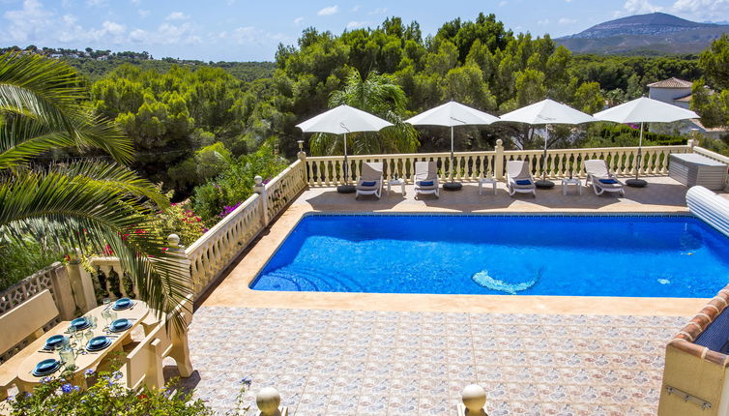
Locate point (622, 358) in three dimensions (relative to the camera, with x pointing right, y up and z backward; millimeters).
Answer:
(2794, -1630, -5660)

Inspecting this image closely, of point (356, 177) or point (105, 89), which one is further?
point (105, 89)

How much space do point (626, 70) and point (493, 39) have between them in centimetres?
4685

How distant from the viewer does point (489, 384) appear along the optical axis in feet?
17.3

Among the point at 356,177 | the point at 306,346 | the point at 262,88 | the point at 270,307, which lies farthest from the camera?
the point at 262,88

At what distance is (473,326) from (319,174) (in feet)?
28.3

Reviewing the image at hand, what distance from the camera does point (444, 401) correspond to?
16.6ft

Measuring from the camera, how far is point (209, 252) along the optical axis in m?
8.31

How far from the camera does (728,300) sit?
166 inches

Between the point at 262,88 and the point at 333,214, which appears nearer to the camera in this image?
the point at 333,214

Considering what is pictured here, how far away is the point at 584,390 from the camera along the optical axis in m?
5.13

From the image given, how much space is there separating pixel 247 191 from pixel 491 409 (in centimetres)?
833

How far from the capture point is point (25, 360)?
194 inches

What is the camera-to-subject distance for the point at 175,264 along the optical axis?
465 cm

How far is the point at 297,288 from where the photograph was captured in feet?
28.8

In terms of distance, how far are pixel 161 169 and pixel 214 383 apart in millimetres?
20153

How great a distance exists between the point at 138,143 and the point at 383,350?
2005 cm

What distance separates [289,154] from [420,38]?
10.7 meters

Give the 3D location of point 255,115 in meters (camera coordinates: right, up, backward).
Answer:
(-5.35, 4.54, -25.69)

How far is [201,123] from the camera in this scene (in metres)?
25.9

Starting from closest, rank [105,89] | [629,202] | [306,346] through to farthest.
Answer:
[306,346] → [629,202] → [105,89]

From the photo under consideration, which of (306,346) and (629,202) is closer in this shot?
(306,346)

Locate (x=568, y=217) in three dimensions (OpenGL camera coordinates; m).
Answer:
(4.49, -0.20, -11.52)
